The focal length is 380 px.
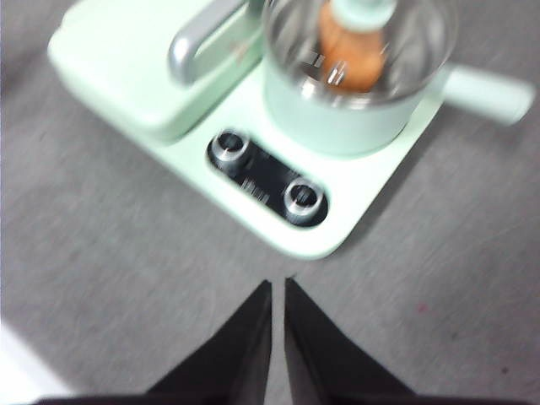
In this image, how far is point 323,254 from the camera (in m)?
0.34

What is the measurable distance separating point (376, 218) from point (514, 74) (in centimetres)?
27.8

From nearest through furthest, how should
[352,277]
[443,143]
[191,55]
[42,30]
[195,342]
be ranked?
[191,55] → [195,342] → [352,277] → [443,143] → [42,30]

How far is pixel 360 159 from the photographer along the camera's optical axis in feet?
1.22

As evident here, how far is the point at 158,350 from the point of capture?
0.35m

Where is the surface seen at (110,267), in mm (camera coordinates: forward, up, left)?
(381, -67, 165)

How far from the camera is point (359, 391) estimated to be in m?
0.07

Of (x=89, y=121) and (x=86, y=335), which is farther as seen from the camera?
(x=89, y=121)

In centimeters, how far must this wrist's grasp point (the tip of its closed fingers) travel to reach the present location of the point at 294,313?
2.7

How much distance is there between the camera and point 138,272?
0.38 m

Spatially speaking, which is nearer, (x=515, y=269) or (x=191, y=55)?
(x=191, y=55)

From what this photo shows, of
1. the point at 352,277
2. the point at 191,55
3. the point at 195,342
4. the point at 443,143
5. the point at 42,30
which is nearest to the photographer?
the point at 191,55

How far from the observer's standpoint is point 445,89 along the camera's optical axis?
336 millimetres

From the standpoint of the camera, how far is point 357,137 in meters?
0.34

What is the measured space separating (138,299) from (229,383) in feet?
1.09

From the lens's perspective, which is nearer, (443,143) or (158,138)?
(158,138)

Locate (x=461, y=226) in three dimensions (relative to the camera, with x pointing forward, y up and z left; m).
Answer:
(0.406, -0.027, -0.197)

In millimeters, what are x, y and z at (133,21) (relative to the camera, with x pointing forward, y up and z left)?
(384, 180, 143)

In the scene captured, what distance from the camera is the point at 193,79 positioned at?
35.4cm

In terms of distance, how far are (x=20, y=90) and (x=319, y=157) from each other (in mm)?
375

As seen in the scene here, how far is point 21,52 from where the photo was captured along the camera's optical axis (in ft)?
1.59

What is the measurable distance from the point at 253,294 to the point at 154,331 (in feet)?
0.93

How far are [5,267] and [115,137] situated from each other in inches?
6.82

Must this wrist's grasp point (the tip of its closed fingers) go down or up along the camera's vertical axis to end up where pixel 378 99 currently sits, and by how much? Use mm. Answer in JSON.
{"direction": "up", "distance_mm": 108}

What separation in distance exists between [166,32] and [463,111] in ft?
1.15

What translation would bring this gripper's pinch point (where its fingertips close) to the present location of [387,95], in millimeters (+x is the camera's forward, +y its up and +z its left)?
(169, 110, -84)

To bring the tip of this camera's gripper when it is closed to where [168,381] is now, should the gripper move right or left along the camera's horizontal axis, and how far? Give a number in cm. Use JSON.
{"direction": "left", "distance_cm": 2.1}
